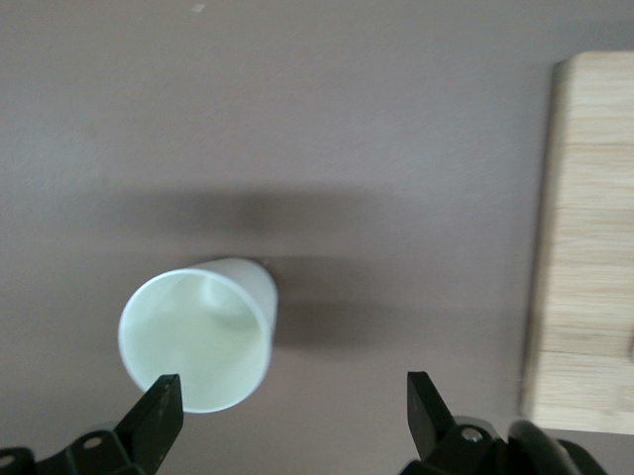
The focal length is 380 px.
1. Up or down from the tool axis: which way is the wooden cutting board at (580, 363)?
Down
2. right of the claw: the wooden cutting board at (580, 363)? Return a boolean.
True
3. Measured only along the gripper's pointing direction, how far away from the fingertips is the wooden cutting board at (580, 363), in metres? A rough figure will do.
Roughly 0.08 metres
